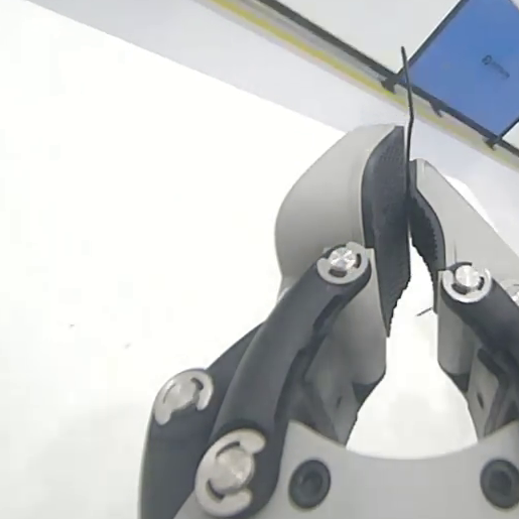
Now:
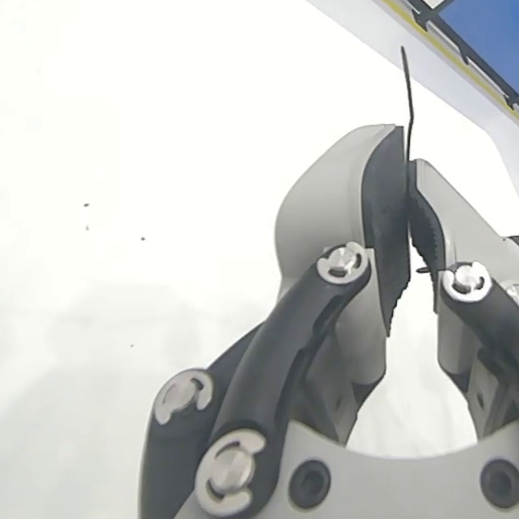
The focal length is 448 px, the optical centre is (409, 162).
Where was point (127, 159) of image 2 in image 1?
[99, 275]
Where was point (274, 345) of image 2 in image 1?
on the gripper
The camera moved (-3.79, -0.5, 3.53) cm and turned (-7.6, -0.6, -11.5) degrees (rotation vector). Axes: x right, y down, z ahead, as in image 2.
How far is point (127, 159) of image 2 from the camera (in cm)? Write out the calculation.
Same point in image 1: (99, 275)
Lens distortion: small
Without the rotation = (99, 275) rotated by (7.6, 0.6, 11.5) degrees = (100, 152)
Shift in x = 100 - 127 = -27 px
Pixels from centre = 100 - 409 = -309 px
Depth = (focal length * move right - pixels from centre * move ahead) / shift = (448 * (-3.79) - (-309) * 3.53) / (-27) = (-1697.92 - (-1090.77)) / (-27) = -607.15 / (-27) = 22.5 cm
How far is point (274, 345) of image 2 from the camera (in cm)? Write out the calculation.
Same point in image 1: it moves with the camera, so can't triangulate
Depth by eye: about 7.8 cm
